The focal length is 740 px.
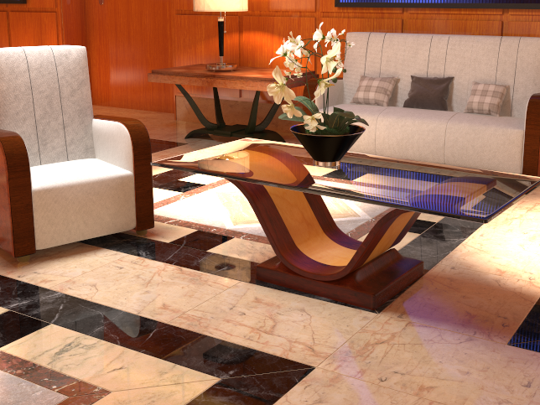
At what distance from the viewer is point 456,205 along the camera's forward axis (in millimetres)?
2647

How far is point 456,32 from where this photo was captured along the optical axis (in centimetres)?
563

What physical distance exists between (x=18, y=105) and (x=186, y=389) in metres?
1.99

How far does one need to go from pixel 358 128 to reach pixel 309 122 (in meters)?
0.50

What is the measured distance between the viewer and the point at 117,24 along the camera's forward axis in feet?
26.2

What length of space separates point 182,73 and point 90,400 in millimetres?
4098

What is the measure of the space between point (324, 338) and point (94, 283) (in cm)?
111

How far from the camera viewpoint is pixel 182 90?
6.27 meters

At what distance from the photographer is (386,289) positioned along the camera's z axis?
3.05m

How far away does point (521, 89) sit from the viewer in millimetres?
5154

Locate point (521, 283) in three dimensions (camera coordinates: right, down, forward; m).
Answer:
(1.09, 0.35, 3.24)

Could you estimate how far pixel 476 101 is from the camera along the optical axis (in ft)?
17.0

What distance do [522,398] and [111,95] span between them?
6694 mm

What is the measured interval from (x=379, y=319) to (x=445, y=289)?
0.44m

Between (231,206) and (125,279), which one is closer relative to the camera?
(125,279)

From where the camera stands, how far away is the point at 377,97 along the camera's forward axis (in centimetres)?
557

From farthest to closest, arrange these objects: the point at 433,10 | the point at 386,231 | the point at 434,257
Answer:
1. the point at 433,10
2. the point at 434,257
3. the point at 386,231

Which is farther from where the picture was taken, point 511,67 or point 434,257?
point 511,67

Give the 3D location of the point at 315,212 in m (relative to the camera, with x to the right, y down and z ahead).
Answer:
(0.21, 0.05, 3.50)

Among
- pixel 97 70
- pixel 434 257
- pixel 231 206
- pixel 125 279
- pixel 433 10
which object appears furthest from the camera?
pixel 97 70

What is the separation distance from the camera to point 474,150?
501cm

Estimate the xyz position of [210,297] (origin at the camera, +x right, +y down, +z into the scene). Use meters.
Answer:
(-0.25, 0.39, 3.13)

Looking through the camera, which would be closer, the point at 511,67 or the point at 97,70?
the point at 511,67
